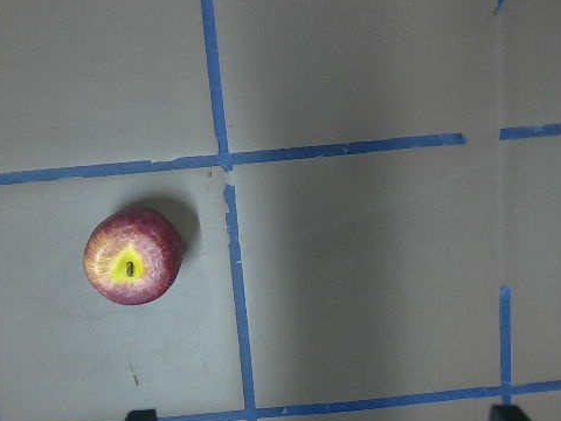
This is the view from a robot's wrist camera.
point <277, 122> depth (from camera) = 45.9 centimeters
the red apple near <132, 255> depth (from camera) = 41.1 centimeters
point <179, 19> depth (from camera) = 44.4 centimeters
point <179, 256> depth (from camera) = 43.9 centimeters
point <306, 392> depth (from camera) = 50.1 centimeters
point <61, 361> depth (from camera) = 49.1 centimeters
